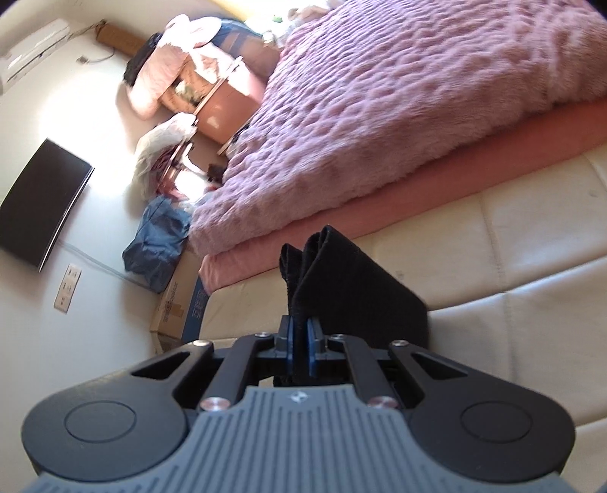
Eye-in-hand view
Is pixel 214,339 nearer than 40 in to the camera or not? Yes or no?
Yes.
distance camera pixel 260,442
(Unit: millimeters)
44
